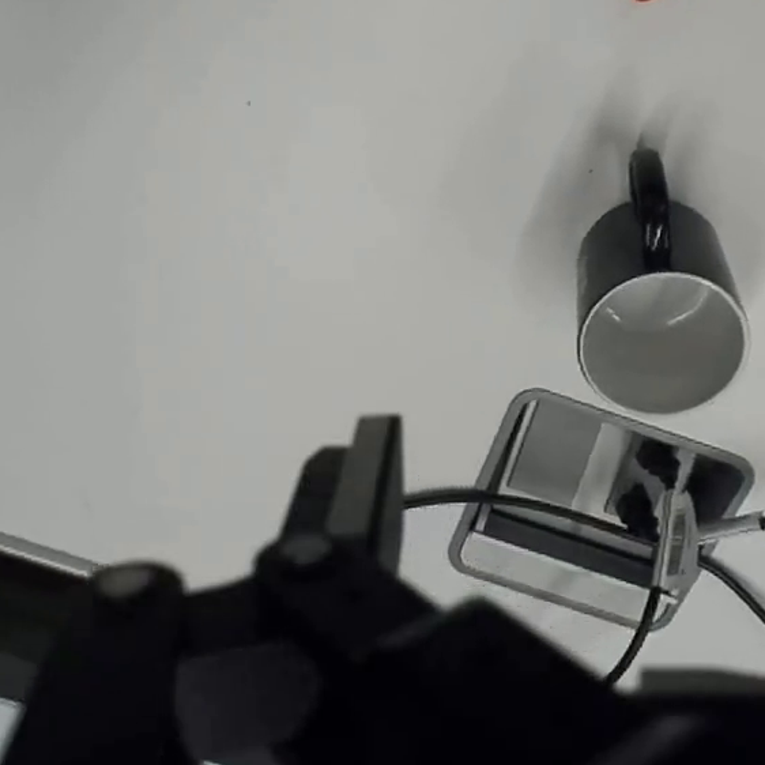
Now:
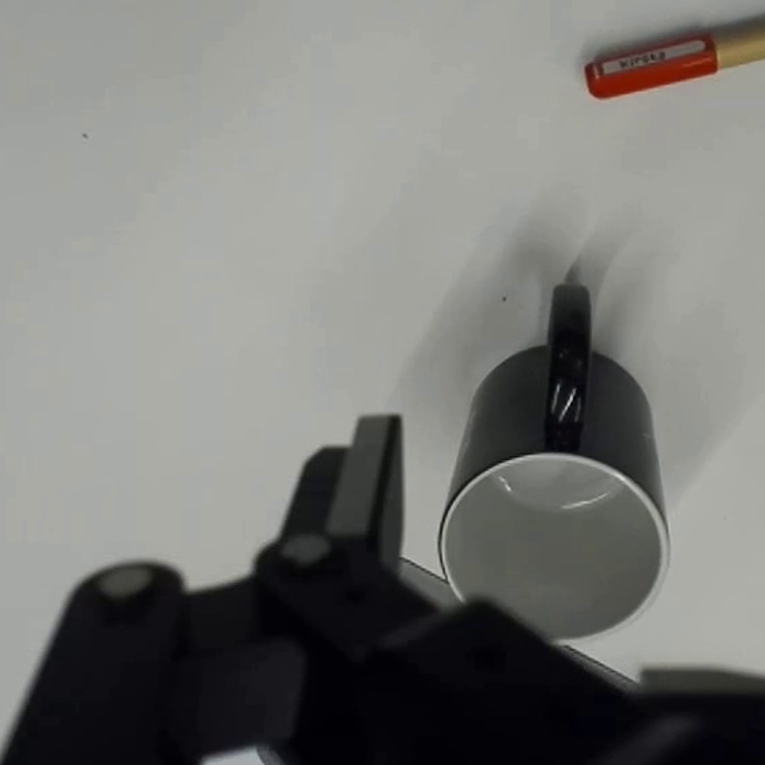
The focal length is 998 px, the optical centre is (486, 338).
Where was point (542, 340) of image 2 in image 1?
[626, 198]
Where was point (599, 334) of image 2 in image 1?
[672, 184]
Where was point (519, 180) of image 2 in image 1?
[588, 76]
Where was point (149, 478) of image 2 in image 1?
[335, 361]
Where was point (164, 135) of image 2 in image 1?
[309, 91]
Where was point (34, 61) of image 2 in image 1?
[203, 52]
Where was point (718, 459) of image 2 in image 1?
out of view
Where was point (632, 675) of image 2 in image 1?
[734, 451]
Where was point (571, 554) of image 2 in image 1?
[674, 355]
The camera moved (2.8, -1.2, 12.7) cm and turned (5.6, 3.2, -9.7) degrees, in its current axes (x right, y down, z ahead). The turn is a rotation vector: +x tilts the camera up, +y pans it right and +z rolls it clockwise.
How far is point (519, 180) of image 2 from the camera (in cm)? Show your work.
Same point in image 1: (588, 76)
Lens distortion: small
Without the rotation = (588, 76) rotated by (-5.6, -3.2, 9.7) degrees = (564, 194)
Shift in x = 564 - 519 = 45 px
Pixels from centre = 564 - 486 = 78 px
Depth = (focal length * move right - pixels from centre * move ahead) / shift = (998 * 2.8 - 78 * 12.7) / 45 = (2794.4 - 990.6) / 45 = 1803.8 / 45 = 40.1 cm
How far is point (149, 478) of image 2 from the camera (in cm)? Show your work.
Same point in image 1: (335, 361)
Lens distortion: small
Without the rotation = (335, 361) rotated by (-5.6, -3.2, 9.7) degrees = (267, 428)
Shift in x = 267 - 149 = 118 px
Pixels from centre = 267 - 486 = -219 px
Depth = (focal length * move right - pixels from centre * move ahead) / shift = (998 * 2.8 - (-219) * 12.7) / 118 = (2794.4 - (-2781.3)) / 118 = 5575.7 / 118 = 47.3 cm
